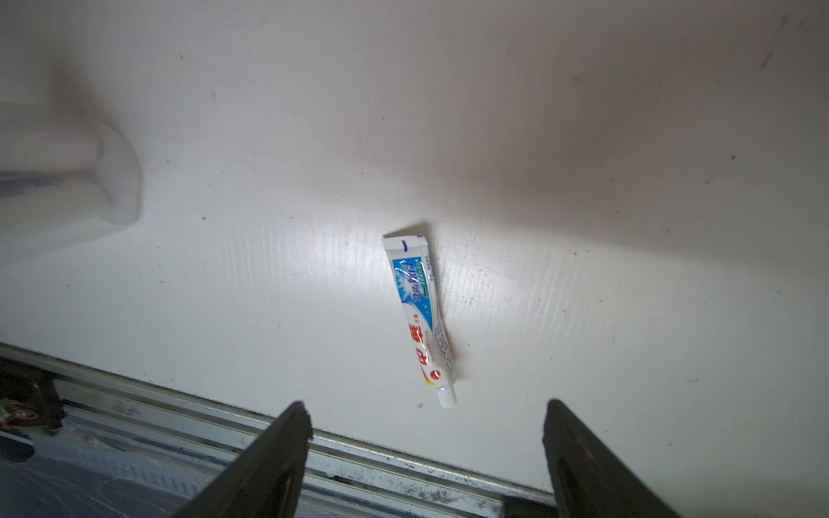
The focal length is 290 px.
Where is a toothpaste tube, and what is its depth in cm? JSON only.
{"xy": [407, 251], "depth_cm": 17.0}
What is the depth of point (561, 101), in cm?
14.2
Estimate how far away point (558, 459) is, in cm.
8.8
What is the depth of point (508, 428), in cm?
20.8
